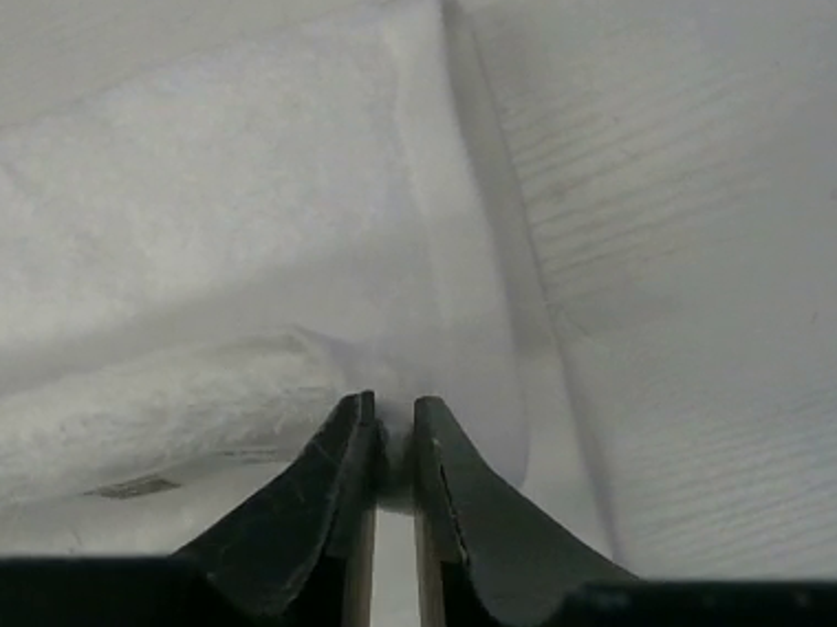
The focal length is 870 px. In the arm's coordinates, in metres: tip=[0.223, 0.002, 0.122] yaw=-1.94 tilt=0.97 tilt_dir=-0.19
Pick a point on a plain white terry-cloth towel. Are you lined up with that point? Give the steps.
Plain white terry-cloth towel: pixel (131, 287)
Spot straight below the gripper: (493, 400)
Error right in the picture ≈ -0.115 m
Error up in the picture ≈ 0.035 m
Picture right, in the arm's axes = (cos(yaw), sin(yaw)) = (cos(-1.94), sin(-1.94)) = (-0.361, -0.933)
Picture up, in the arm's axes = (-sin(yaw), cos(yaw)) = (0.933, -0.361)
Move = error right × picture right + error up × picture up = -0.115 × (-0.361, -0.933) + 0.035 × (0.933, -0.361) = (0.074, 0.095) m
New position = tip + move = (0.223, 0.002) + (0.074, 0.095) = (0.297, 0.097) m
Length of the move = √(0.074² + 0.095²) = 0.120 m
Lined up (within 0.02 m)? 0.120 ≥ 0.02, so no
